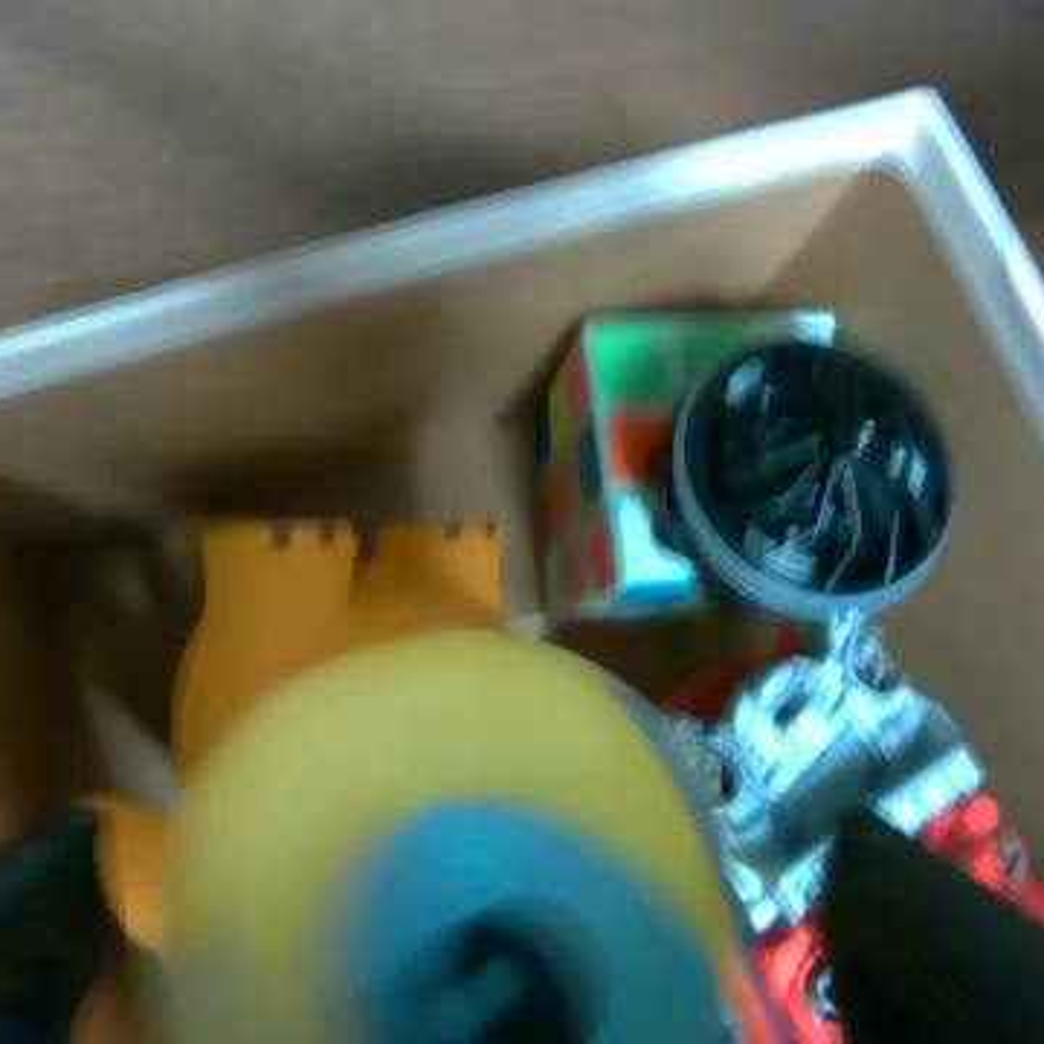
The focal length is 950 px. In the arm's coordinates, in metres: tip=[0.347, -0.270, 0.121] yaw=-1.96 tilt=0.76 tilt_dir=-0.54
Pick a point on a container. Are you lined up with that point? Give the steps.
Container: pixel (308, 381)
Spot straight below the gripper: (366, 827)
Gap right in the picture ≈ -0.017 m
Gap up in the picture ≈ 0.082 m
Picture right, in the arm's axes = (cos(yaw), sin(yaw)) = (cos(-1.96), sin(-1.96)) = (-0.379, -0.925)
Picture up, in the arm's axes = (-sin(yaw), cos(yaw)) = (0.925, -0.379)
Move = gap right × picture right + gap up × picture up = -0.017 × (-0.379, -0.925) + 0.082 × (0.925, -0.379) = (0.082, -0.015) m
New position = tip + move = (0.347, -0.270) + (0.082, -0.015) = (0.429, -0.285) m
Distance to move = √(0.082² + (-0.015)²) = 0.083 m
Lined up (within 0.02 m)? 0.083 ≥ 0.02, so no
